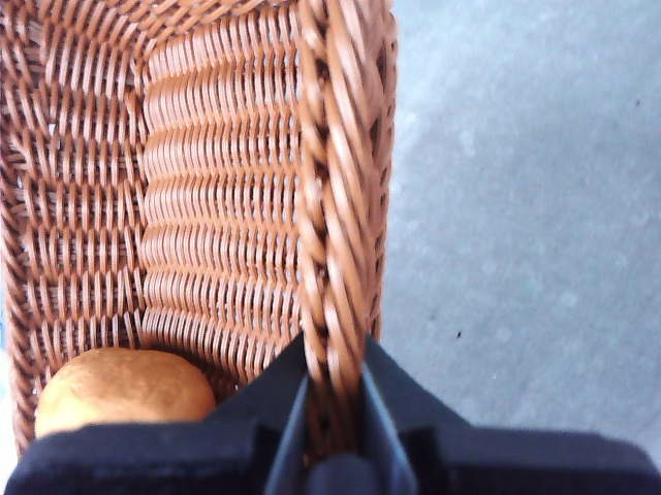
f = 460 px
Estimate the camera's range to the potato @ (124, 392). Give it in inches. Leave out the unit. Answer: 6.0
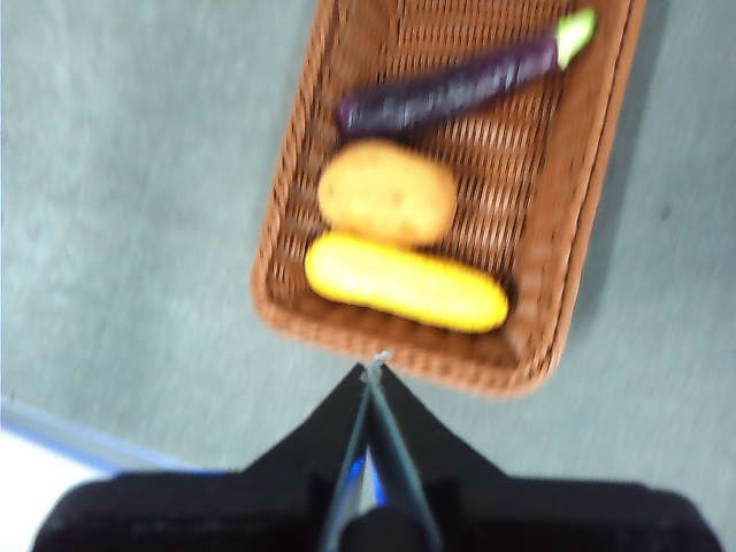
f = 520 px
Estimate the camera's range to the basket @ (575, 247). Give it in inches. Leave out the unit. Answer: 11.4
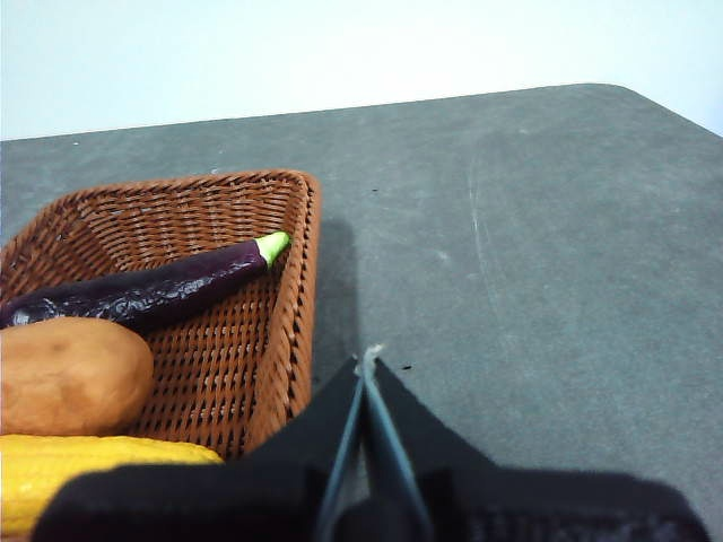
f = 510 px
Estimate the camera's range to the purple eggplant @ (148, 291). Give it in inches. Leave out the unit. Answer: 11.7
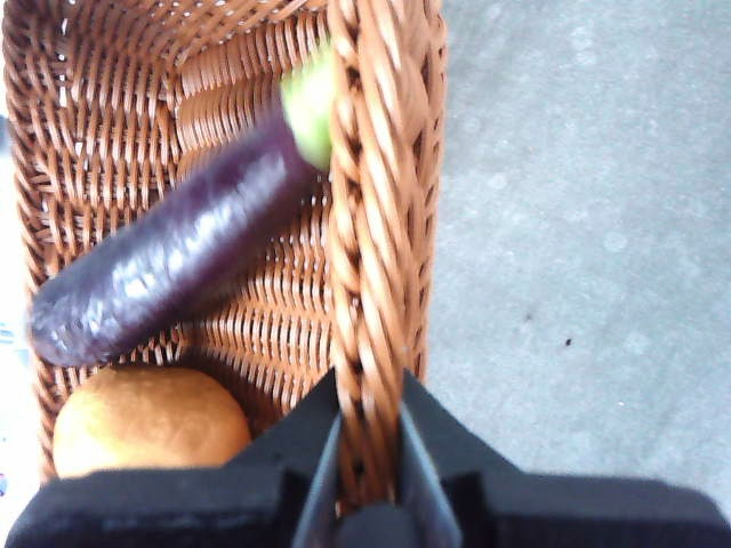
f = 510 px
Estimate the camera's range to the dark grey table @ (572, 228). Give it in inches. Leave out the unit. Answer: 11.4
